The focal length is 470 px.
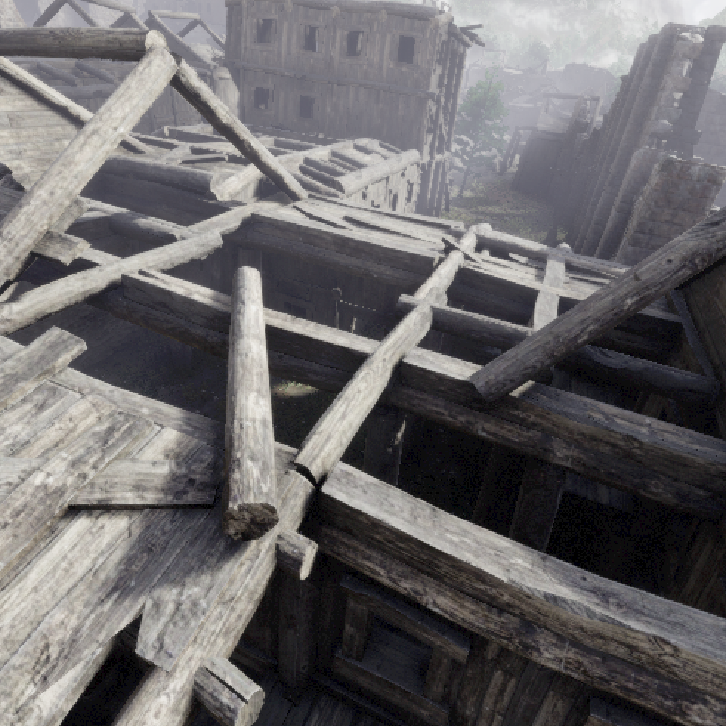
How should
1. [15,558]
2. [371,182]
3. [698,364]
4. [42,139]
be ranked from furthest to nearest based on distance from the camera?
[371,182] > [42,139] > [698,364] > [15,558]

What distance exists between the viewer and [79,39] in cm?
787

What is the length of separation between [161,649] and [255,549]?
89cm

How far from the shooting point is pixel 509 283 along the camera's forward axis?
30.0 feet

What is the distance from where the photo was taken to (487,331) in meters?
7.34

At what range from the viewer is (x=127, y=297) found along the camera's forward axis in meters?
7.61

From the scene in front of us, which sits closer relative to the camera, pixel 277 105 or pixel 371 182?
pixel 371 182

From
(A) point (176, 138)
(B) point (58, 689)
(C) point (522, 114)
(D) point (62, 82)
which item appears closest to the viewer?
(B) point (58, 689)

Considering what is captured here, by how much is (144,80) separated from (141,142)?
6.62m

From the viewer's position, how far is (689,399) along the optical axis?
661cm

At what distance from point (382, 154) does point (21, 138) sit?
11787mm

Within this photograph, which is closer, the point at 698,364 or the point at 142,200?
the point at 698,364

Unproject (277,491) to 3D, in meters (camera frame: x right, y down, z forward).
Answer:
(-0.71, 1.07, 3.98)

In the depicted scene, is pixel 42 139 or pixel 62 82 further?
pixel 62 82

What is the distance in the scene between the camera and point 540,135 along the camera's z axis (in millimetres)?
41914

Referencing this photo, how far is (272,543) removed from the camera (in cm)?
396

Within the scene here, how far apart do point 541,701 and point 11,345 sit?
6749 mm

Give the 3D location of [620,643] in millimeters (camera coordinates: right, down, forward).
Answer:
(2010, 2187, 3657)

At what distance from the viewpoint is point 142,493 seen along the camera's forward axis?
4112mm

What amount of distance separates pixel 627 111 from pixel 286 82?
634 inches

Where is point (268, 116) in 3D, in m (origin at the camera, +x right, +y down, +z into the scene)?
(-4.59, -12.09, 23.16)

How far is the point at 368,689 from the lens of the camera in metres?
5.24

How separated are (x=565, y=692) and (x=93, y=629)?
3909 millimetres
